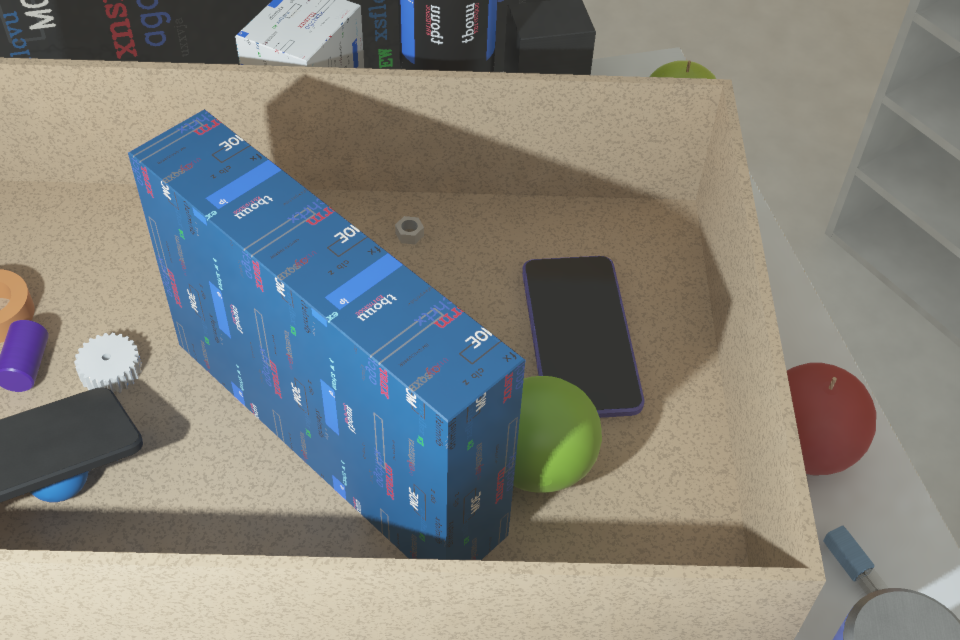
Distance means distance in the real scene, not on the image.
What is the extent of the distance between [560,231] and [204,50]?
1.909 feet

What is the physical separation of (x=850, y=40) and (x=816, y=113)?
0.851 ft

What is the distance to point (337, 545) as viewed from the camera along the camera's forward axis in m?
0.755

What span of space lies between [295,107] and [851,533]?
492 millimetres

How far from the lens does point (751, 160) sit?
2.271 meters

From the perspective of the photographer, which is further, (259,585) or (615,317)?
(615,317)

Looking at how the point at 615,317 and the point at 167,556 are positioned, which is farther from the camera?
the point at 615,317

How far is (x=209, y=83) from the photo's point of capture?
87.2cm

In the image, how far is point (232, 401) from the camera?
82.2 cm

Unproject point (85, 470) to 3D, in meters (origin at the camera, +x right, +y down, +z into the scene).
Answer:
(-0.239, 0.091, 0.728)

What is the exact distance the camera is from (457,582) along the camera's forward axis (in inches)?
24.63

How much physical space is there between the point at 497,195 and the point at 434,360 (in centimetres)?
36.2

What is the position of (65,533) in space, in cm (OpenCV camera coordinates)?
(-26.1, 13.4, 75.5)

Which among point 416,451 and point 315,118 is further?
point 315,118

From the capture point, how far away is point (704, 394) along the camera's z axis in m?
0.838

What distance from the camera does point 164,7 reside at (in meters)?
1.269

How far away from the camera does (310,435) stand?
75.4cm
